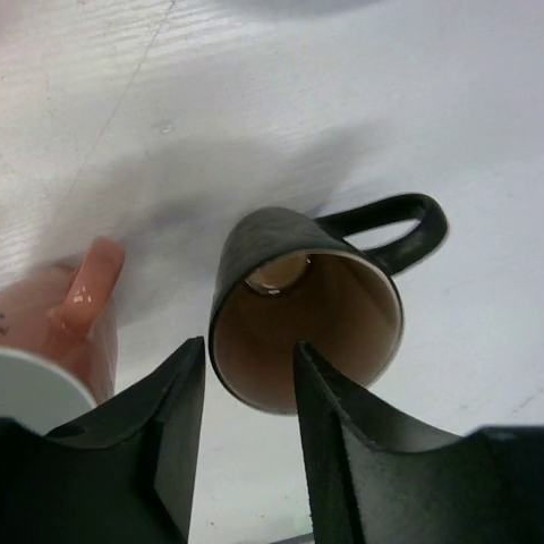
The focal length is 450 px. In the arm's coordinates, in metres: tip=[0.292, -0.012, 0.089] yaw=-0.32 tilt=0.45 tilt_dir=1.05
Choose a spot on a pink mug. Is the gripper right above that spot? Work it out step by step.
Pink mug: at (26, 351)
Where the gripper would land: (232, 250)
Gap right in the picture ≈ -0.068 m
Gap up in the picture ≈ 0.003 m
Picture right, in the arm's axes = (cos(yaw), sin(yaw)) = (cos(-0.32), sin(-0.32)) = (0.949, -0.315)
Picture up, in the arm's axes = (-sin(yaw), cos(yaw)) = (0.315, 0.949)
Move = gap right × picture right + gap up × picture up = -0.068 × (0.949, -0.315) + 0.003 × (0.315, 0.949) = (-0.064, 0.024) m
Goal = tip + move = (0.292, -0.012) + (-0.064, 0.024) = (0.228, 0.012) m
Length of the move = √((-0.064)² + 0.024²) = 0.068 m
Lined up (within 0.02 m)? 0.068 ≥ 0.02, so no
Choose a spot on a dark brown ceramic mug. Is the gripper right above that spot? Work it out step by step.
Dark brown ceramic mug: at (326, 306)
Where the gripper would land: (232, 250)
Gap right in the picture ≈ 0.038 m
Gap up in the picture ≈ -0.013 m
Picture right, in the arm's axes = (cos(yaw), sin(yaw)) = (cos(-0.32), sin(-0.32)) = (0.949, -0.315)
Picture up, in the arm's axes = (-sin(yaw), cos(yaw)) = (0.315, 0.949)
Move = gap right × picture right + gap up × picture up = 0.038 × (0.949, -0.315) + (-0.013) × (0.315, 0.949) = (0.032, -0.024) m
Goal = tip + move = (0.292, -0.012) + (0.032, -0.024) = (0.324, -0.036) m
Length of the move = √(0.032² + (-0.024)²) = 0.040 m
Lined up (within 0.02 m)? 0.040 ≥ 0.02, so no
